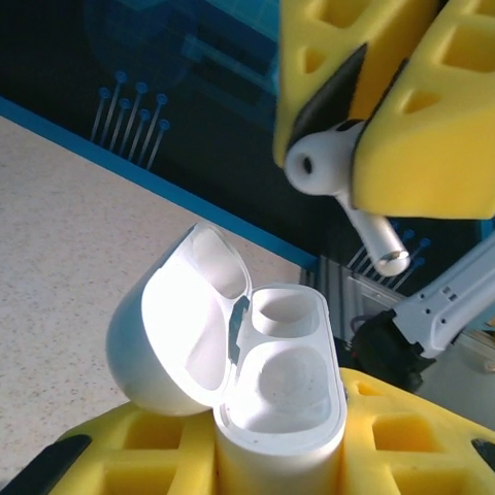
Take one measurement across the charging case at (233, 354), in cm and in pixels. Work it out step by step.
True size: about 4.2 cm
Opposite edges: (149, 270), (338, 459)
Size in pixels = sqrt((338 - 149)^2 + (459 - 270)^2) = 267 px
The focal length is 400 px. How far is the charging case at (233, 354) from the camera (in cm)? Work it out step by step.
Distance = focal length * true size / size in pixels = 400 * 4.2 / 267 = 6.3 cm
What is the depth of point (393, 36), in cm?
8.4
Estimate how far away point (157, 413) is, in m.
0.06
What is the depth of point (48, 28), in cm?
63.1
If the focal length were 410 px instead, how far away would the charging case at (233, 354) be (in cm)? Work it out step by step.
Distance = focal length * true size / size in pixels = 410 * 4.2 / 267 = 6.4 cm
